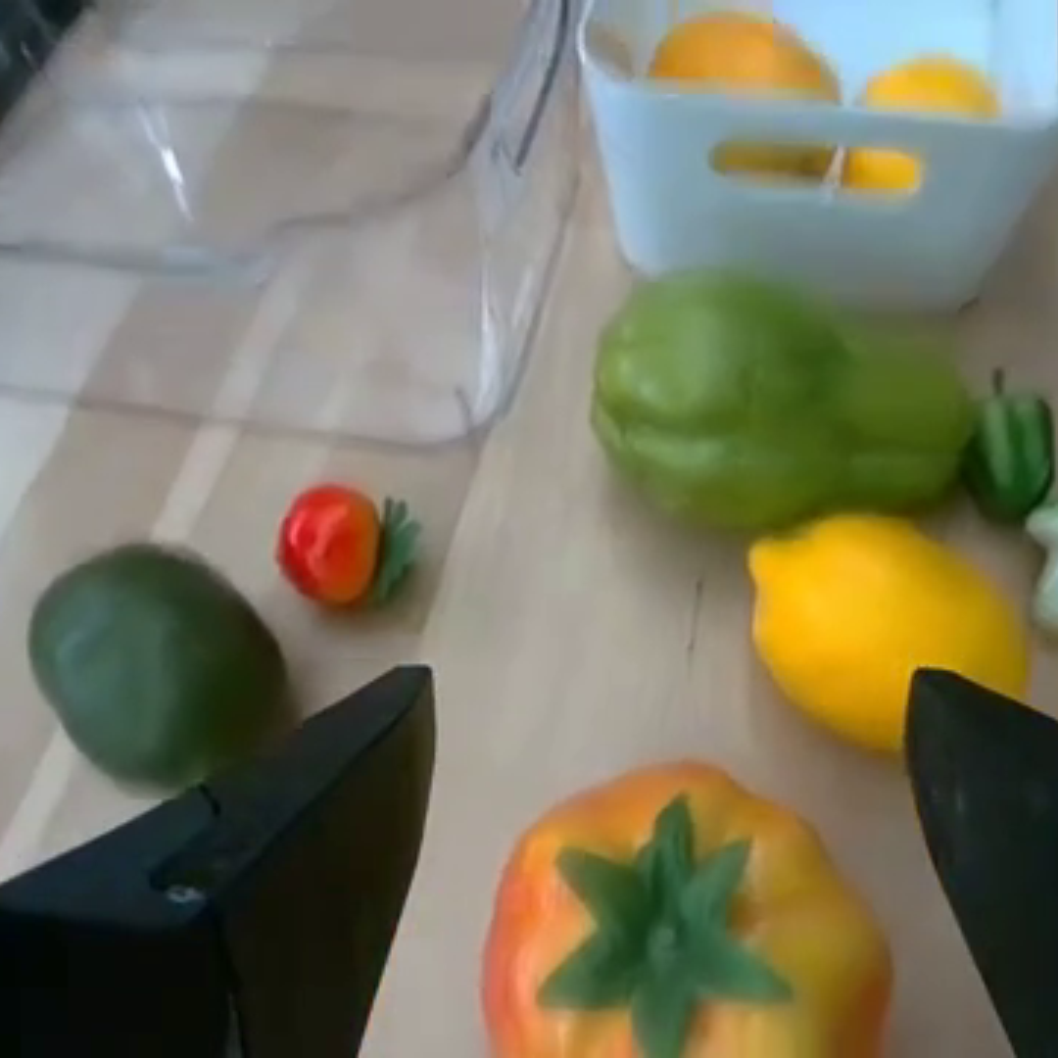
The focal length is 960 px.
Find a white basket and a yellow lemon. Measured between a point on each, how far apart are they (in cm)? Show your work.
White basket: at (839, 204), depth: about 27.0 cm
Yellow lemon: at (886, 624), depth: about 21.4 cm
Gap in the image plane: about 11.5 cm
Depth gap = 27.0 - 21.4 = 5.6 cm
Straight-line distance = sqrt(gap in the image plane^2 + depth gap^2) = sqrt(11.5^2 + 5.6^2) = 12.8 cm
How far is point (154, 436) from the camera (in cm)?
30.6
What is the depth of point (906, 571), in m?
0.218
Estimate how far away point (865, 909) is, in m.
0.186
